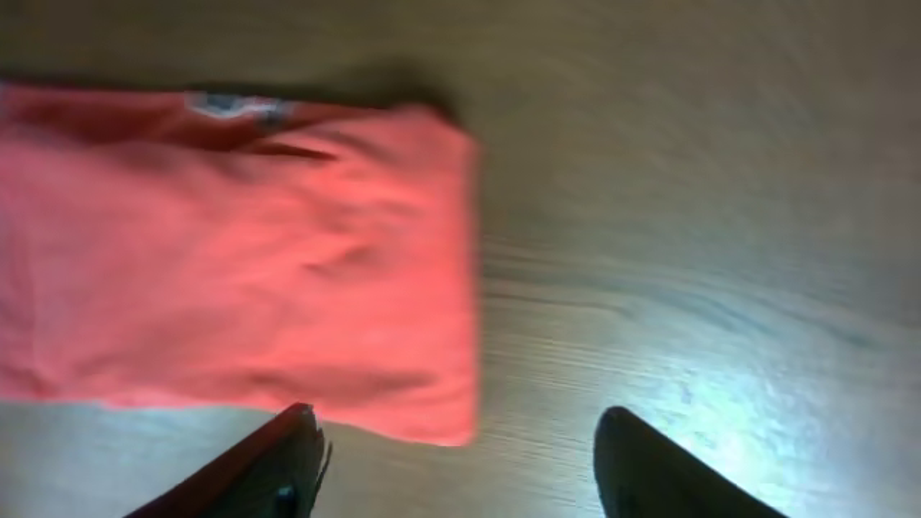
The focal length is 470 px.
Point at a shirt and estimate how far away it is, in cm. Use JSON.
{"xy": [230, 288], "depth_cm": 22.8}
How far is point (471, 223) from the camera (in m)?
0.21
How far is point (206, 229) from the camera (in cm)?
21.6
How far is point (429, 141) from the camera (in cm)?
19.5
